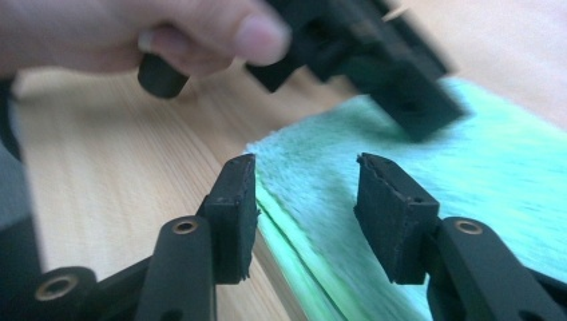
The nearer to the camera, of the spot at 15,133 and the spot at 466,179, is the spot at 466,179.
In this photo, of the spot at 373,210 and the spot at 121,157, the one closer to the camera is the spot at 373,210.
Measured from the camera, the closer of the spot at 540,58 and the spot at 286,232 is the spot at 286,232.
The spot at 62,210 lies at roughly 14.4 centimetres from the camera.
Measured point to point, the spot at 466,179 and the spot at 286,232 are 8.8 centimetres apart.
The segment joining the spot at 373,210 and the spot at 15,133 has a length of 22.0 centimetres.
